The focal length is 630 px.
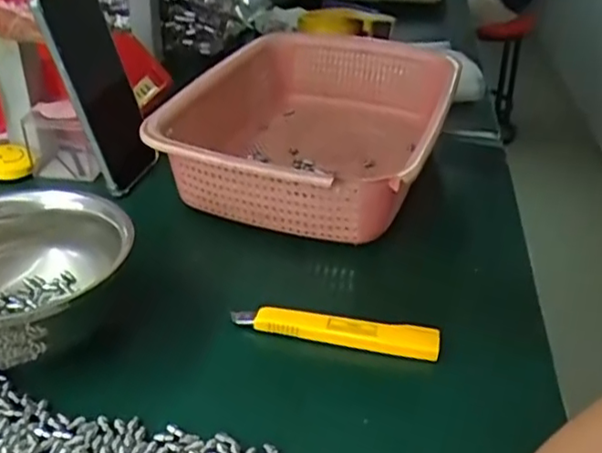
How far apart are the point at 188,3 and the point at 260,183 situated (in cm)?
43.7

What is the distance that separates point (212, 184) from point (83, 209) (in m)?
0.103

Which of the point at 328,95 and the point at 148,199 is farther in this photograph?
the point at 328,95

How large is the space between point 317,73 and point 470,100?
18.8cm

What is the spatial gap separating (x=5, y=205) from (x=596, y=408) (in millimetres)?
343

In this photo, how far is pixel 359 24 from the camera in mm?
820

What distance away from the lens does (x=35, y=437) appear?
1.043 ft

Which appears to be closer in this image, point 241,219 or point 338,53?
point 241,219

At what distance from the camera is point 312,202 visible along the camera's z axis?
441mm

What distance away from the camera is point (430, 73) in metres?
0.615

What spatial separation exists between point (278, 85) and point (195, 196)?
228 millimetres

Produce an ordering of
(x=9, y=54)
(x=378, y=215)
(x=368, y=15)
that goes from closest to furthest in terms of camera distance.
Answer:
(x=378, y=215) → (x=9, y=54) → (x=368, y=15)

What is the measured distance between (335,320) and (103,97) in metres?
0.270

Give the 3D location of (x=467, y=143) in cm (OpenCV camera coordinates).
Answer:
(17.2, -8.5, 64.4)

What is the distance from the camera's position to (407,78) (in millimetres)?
623

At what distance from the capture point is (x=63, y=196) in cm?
39.3

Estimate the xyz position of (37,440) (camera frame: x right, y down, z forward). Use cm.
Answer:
(-13.3, 10.8, 31.5)

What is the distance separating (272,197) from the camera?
45.1 centimetres

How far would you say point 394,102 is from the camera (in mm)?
641

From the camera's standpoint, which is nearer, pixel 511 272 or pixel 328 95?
pixel 511 272

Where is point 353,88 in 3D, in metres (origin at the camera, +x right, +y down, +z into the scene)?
(0.055, -0.144, 0.652)

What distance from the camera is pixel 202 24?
0.804 metres

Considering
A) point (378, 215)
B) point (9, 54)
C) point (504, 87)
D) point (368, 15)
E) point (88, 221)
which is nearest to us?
point (88, 221)
